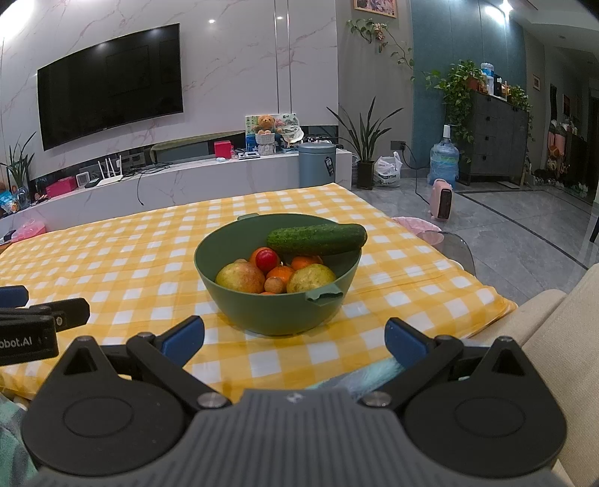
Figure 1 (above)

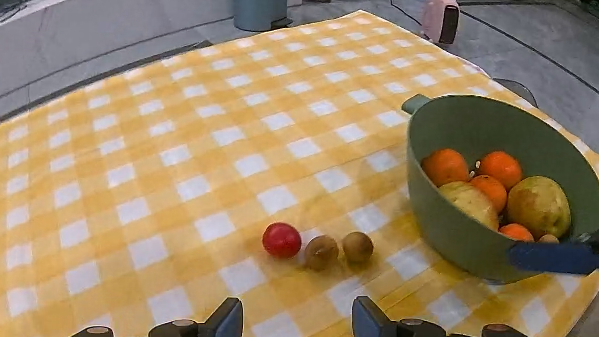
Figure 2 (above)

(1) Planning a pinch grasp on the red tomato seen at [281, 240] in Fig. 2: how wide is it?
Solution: Approximately 3.3 centimetres.
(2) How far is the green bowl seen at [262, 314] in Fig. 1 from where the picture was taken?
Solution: The depth is 26.6 centimetres.
